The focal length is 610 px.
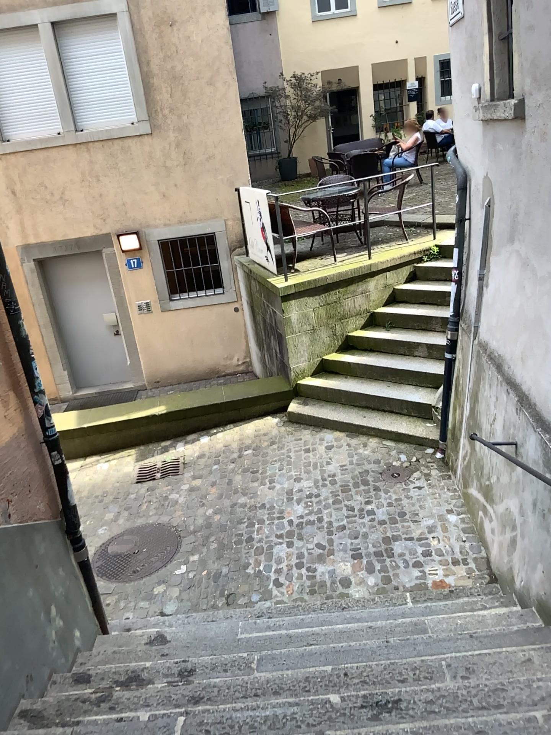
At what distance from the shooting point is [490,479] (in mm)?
4039

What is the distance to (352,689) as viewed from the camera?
2.48 meters

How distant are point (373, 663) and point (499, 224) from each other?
2768 mm

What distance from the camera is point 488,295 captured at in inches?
167

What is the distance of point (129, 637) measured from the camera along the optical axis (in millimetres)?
3662

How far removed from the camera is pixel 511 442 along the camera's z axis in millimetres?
3715

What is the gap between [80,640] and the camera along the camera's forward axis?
3.54 metres

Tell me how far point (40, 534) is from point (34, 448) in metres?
0.45

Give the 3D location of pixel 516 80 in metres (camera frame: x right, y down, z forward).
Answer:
(1.32, -1.52, 3.34)

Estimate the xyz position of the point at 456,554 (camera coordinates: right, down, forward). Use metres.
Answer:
(1.28, 1.37, 4.30)

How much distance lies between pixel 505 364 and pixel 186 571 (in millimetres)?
2740

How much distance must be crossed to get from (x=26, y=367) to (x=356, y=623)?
2323 millimetres

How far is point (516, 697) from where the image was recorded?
2.28 meters

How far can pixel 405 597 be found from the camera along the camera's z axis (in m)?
3.88

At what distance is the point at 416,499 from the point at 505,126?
2860mm

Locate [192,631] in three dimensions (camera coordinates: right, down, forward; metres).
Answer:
(-0.49, 1.62, 3.64)

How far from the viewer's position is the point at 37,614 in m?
3.07
